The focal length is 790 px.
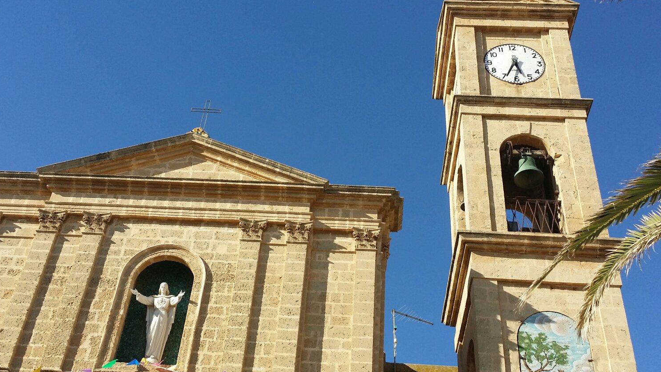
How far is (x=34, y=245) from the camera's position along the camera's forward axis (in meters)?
15.7

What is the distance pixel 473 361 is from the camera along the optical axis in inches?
618

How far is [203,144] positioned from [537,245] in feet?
24.1

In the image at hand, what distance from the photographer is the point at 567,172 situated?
17123 mm

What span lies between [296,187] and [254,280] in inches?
88.3

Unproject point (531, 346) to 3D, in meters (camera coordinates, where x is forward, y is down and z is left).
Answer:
(14.27, 2.88, -3.60)

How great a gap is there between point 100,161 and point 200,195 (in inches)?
93.9

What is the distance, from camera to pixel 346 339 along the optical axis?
14607 millimetres

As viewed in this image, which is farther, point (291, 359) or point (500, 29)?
point (500, 29)

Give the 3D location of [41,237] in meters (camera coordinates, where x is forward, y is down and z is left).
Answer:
(15.85, 1.04, 5.83)

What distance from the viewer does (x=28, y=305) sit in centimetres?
1487

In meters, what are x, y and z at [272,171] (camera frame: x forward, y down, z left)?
(16.92, -0.32, 1.24)

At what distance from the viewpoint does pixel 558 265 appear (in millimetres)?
15098

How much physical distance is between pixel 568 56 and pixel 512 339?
8.32 m

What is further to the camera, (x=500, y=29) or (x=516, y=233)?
(x=500, y=29)

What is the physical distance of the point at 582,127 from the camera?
17.9 metres

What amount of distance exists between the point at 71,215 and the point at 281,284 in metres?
4.70

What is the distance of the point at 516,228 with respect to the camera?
17.4 meters

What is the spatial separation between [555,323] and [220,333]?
20.2ft

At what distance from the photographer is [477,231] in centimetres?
1581

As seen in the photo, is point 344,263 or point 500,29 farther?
point 500,29
